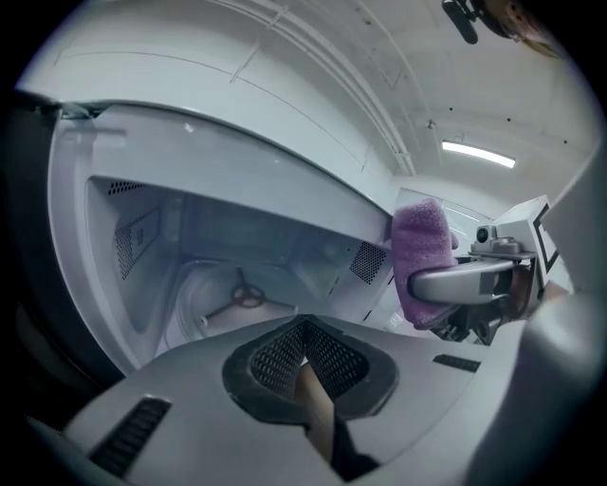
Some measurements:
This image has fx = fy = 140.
### Find a purple cloth. Give the pixel, then the depth in millimeters.
(423, 254), 96 mm

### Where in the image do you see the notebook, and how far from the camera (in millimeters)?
This image doesn't seem to have a notebook in it.

### How far into the scene is the surface at (222, 178), counting from the camera? In millimeters, please. Tell me briefly.
The camera is 53 mm from the surface at (222, 178).

